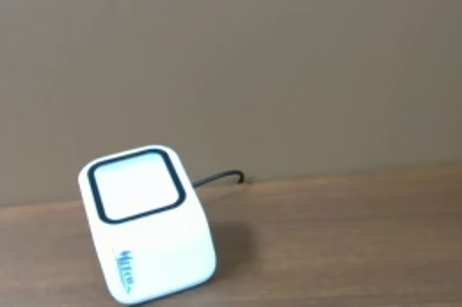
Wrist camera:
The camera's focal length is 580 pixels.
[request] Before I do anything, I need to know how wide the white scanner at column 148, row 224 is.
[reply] 89 mm.
